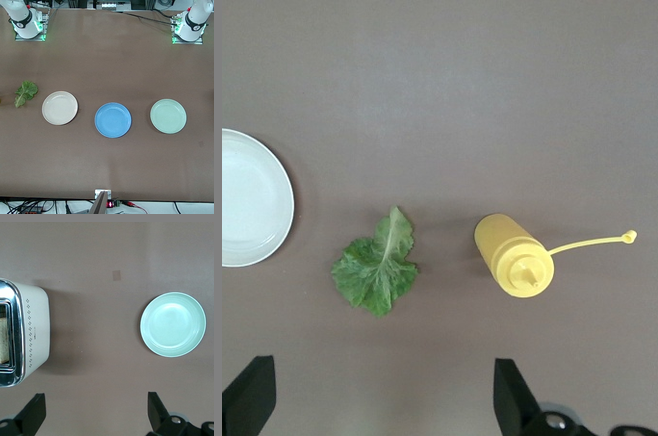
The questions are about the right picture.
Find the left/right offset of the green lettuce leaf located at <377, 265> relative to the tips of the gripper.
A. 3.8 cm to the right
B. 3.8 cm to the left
B. 3.8 cm to the left
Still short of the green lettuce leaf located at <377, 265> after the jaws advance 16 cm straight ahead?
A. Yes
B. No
A. Yes
